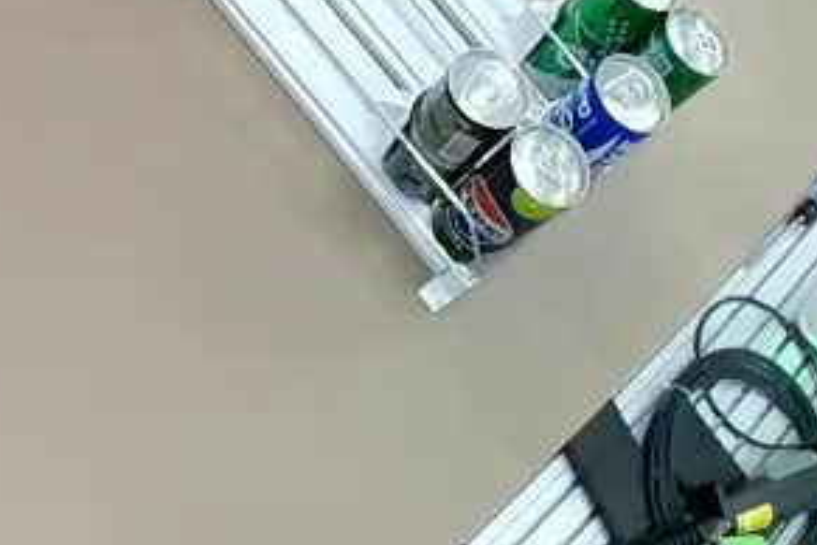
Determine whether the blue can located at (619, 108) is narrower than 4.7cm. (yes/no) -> No.
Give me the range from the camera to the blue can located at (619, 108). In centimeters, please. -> 57.6
